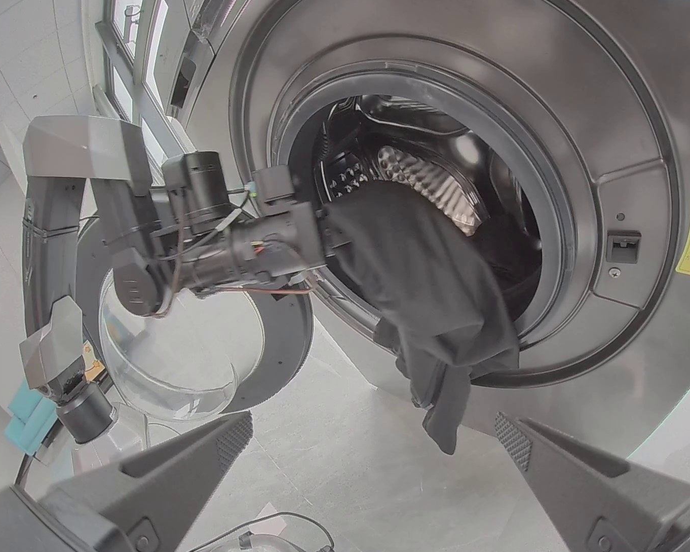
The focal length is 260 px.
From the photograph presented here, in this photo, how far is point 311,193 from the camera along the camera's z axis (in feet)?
1.14

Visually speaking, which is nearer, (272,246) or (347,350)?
(272,246)

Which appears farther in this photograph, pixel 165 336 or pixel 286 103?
pixel 165 336

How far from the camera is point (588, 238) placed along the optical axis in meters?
0.13

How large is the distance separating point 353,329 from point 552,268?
34.9 cm

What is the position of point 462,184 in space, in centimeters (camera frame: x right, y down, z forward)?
(21.6, -17.2, 44.5)

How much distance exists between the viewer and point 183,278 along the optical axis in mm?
217

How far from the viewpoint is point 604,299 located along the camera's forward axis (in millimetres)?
140

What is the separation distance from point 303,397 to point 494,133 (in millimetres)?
840

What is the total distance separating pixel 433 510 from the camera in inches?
14.89

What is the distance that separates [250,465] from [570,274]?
89.0cm

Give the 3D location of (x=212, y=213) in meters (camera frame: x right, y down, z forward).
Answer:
(-0.109, -0.051, 0.202)

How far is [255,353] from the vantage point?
17.55 inches

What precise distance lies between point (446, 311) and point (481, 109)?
0.497 ft

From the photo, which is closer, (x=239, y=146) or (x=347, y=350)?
(x=239, y=146)

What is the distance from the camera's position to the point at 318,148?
0.968 ft

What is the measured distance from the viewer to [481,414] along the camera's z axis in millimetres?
388
